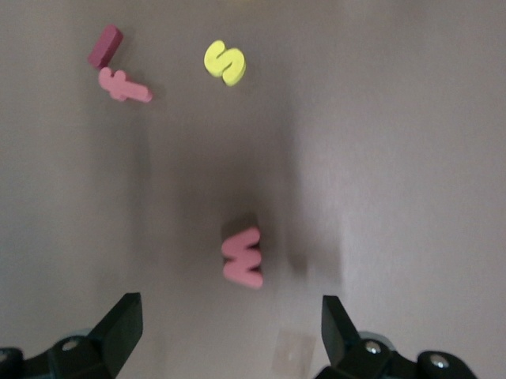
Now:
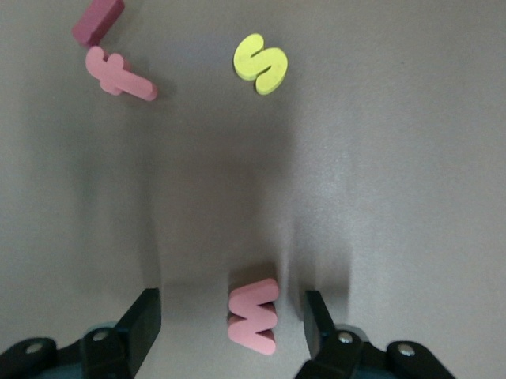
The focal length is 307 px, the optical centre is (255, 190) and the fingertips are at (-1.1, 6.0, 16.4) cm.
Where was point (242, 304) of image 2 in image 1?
[233, 249]
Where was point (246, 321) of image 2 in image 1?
[236, 263]
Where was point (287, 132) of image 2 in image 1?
[252, 111]
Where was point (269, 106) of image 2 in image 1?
[235, 93]
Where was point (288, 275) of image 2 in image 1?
[272, 228]
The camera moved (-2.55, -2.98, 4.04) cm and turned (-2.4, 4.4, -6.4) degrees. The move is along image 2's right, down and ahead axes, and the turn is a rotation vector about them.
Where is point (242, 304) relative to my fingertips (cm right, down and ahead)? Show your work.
In image 1: (233, 249)
Lens distortion: small
With the camera's turn undone = (233, 249) rotated by (2.4, -4.4, 6.4) degrees = (204, 232)
Disparity in y = 232 - 304 = -72 px
Pixels from centre = 232 - 190 = 42 px
Depth = (focal length * move down - pixels from centre * move ahead) / disparity = (307 * (-2.98) - 42 * 4.04) / (-72) = (-914.86 - 169.68) / (-72) = -1084.54 / (-72) = 15.1 cm
Right of the camera = (x - centre x) * depth / focal length = (242 - 255) * 15.1 / 307 = -0.6 cm
Down from the camera = (y - centre y) * depth / focal length = (304 - 190) * 15.1 / 307 = 5.6 cm
From the fingertips = (right, down, depth) - fingertips = (-0.6, 5.6, 15.1) - (-1.1, 6.0, 16.4) = (0.5, -0.4, -1.3) cm
Is that point where the fingertips would close? yes
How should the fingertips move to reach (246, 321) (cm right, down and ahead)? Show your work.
In image 1: (236, 263)
Lens distortion: small
With the camera's turn undone = (236, 263) rotated by (2.4, -4.4, 6.4) degrees = (205, 246)
Disparity in y = 246 - 321 = -75 px
Pixels from centre = 246 - 190 = 56 px
Depth = (focal length * move down - pixels from centre * move ahead) / disparity = (307 * (-2.98) - 56 * 4.04) / (-75) = (-914.86 - 226.24) / (-75) = -1141.1 / (-75) = 15.2 cm
Right of the camera = (x - centre x) * depth / focal length = (246 - 255) * 15.2 / 307 = -0.4 cm
Down from the camera = (y - centre y) * depth / focal length = (321 - 190) * 15.2 / 307 = 6.5 cm
From the fingertips = (right, down, depth) - fingertips = (-0.4, 6.5, 15.2) - (-1.1, 6.0, 16.4) = (0.7, 0.5, -1.2) cm
Is that point where the fingertips would close? yes
